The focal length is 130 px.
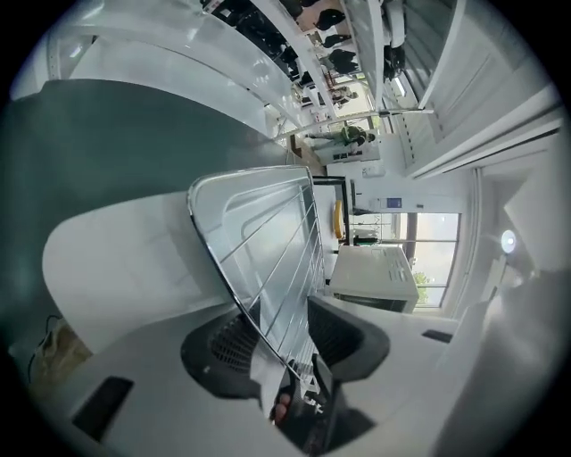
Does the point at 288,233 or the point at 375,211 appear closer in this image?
the point at 288,233

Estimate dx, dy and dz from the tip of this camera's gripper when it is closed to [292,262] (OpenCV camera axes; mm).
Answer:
(5, -3, 101)

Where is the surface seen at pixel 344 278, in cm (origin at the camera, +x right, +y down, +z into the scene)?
(18.8, 14.6, 38.6)

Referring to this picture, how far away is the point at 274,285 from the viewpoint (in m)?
0.166

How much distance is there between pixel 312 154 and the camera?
3.152 metres

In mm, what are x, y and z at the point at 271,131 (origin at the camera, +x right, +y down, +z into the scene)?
(-169, -1350, 1582)

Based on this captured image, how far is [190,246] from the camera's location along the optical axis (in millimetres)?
84

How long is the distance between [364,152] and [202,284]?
15.073ft

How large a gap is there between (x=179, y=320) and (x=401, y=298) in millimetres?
442

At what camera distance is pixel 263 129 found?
1.439m

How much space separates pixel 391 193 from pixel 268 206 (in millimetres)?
4608

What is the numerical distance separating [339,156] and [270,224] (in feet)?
14.516

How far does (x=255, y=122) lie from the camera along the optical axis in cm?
131.8

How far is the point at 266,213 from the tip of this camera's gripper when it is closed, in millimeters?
92

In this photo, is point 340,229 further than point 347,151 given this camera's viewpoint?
No

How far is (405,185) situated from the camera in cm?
304.5

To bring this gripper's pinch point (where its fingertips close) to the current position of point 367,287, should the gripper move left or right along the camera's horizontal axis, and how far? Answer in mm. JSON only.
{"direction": "right", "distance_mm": 223}

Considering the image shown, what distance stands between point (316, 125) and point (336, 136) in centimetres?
266.7

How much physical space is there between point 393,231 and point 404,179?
161.3 cm

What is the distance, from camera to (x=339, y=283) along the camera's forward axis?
1.219 feet

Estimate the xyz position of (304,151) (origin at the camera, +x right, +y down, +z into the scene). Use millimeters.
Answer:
(442, -1724, 2644)

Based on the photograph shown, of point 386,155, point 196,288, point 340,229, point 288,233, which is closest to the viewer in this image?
point 196,288

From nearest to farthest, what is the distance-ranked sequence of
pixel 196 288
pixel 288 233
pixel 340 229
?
1. pixel 196 288
2. pixel 288 233
3. pixel 340 229

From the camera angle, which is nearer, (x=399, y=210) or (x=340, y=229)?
(x=340, y=229)

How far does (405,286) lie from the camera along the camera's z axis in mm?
278

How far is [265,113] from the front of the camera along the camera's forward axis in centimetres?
147.8

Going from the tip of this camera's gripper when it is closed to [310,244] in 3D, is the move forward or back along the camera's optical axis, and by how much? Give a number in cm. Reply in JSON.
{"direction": "forward", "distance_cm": 16.3}
